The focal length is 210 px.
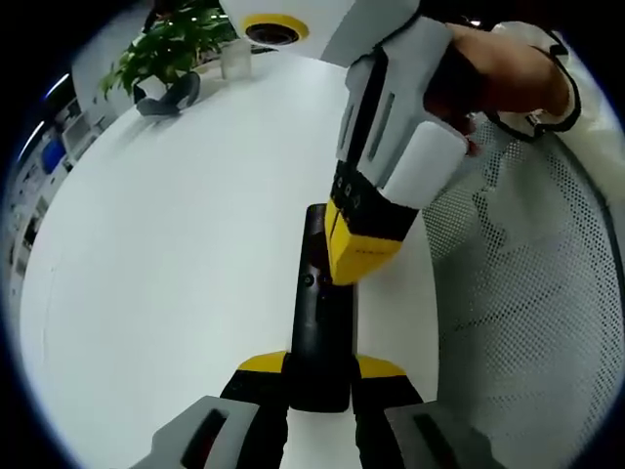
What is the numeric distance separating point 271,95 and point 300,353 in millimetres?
439

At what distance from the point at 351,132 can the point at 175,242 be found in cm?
17.3

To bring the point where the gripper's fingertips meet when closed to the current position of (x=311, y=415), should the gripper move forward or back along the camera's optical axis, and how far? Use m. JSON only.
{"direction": "back", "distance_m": 0.020}

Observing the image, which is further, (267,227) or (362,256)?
(267,227)

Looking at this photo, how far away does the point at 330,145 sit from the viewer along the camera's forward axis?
0.756ft

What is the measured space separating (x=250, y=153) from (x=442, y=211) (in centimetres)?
23.4

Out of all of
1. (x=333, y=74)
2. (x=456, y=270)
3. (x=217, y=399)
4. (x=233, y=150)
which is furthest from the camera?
(x=333, y=74)

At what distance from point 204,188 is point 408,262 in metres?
0.214

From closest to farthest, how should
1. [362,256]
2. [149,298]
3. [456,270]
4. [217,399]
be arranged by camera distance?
[217,399]
[362,256]
[149,298]
[456,270]

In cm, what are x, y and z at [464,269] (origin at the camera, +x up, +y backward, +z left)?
(-1.9, -17.7, -14.8)

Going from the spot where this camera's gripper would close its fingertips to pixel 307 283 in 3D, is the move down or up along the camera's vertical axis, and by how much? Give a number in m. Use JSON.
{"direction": "up", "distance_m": 0.029}

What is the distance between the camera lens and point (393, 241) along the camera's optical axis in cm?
8.3

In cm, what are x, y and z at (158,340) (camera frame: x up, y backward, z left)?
(-7.2, -11.5, 13.1)

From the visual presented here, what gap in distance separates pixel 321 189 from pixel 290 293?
0.342 feet

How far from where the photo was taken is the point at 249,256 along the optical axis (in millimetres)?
156

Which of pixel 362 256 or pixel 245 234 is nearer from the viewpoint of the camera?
pixel 362 256

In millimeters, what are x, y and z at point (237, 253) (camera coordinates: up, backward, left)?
(-2, -156, 67)

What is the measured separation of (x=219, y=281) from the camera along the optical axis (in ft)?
0.473

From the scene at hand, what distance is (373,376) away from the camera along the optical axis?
0.080 m

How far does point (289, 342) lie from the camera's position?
0.419ft

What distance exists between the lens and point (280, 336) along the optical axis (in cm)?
12.9

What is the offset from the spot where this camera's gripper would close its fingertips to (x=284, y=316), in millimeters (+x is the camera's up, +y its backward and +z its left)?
(6, -12, 23)

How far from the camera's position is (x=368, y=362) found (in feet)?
0.298

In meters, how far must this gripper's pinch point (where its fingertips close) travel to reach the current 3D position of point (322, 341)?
0.008

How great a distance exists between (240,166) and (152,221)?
118mm

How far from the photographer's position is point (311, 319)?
0.125 meters

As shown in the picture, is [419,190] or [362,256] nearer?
[419,190]
